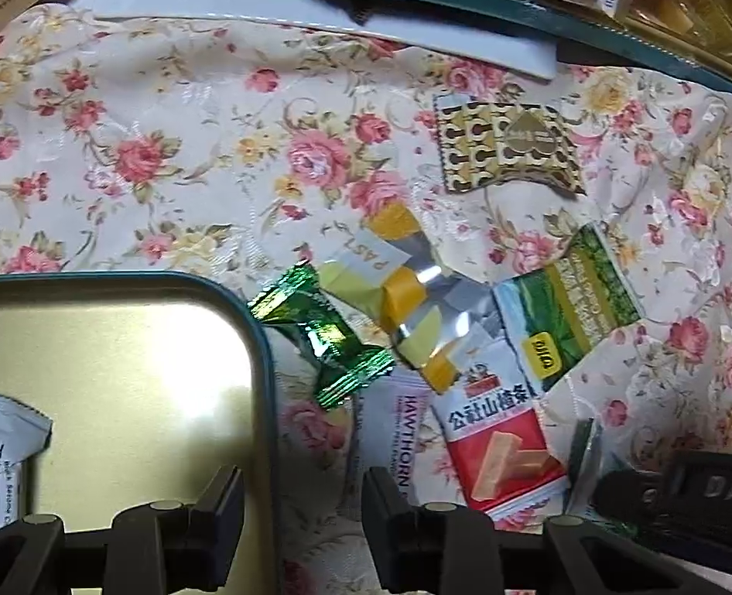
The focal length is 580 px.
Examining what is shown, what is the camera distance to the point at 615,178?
0.881 feet

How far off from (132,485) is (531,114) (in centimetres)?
24.2

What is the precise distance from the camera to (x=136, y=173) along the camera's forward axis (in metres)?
0.237

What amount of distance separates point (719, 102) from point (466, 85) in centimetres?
15.0

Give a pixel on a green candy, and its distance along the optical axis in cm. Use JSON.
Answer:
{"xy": [324, 337], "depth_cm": 22.7}

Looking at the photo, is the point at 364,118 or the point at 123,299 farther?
the point at 364,118

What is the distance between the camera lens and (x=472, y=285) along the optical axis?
0.237 m

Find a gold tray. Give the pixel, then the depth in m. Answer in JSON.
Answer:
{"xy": [115, 337], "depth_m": 0.223}

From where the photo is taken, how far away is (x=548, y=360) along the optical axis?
24.4cm

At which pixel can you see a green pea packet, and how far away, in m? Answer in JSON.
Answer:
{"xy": [572, 306], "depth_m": 0.247}

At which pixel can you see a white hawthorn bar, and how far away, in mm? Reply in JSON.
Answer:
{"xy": [398, 438], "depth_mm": 224}

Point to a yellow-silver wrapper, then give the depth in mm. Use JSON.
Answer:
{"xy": [401, 299], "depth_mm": 231}

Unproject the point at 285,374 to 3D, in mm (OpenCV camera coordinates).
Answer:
(-33, 32, 235)

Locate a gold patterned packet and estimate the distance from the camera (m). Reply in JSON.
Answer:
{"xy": [510, 144], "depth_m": 0.249}

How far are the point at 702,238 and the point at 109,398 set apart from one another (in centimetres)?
30.1

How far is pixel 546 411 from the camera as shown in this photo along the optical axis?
0.250m

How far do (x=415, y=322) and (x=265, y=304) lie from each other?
2.39 inches

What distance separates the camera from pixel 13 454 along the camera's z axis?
19.1 centimetres

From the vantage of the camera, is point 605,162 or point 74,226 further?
point 605,162

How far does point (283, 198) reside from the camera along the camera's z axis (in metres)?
0.247

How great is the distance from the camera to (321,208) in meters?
0.249

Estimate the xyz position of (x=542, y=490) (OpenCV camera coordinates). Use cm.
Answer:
(7.9, 8.3, 23.6)
